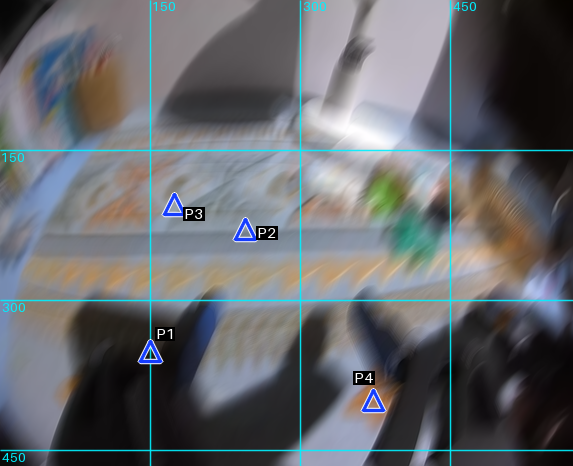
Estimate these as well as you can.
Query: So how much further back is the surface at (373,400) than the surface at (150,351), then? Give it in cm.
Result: 4.0 centimetres
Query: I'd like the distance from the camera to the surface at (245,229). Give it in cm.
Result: 17.0 centimetres
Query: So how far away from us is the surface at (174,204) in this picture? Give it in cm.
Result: 17.6 centimetres
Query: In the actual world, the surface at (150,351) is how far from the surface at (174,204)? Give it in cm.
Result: 14.3 centimetres
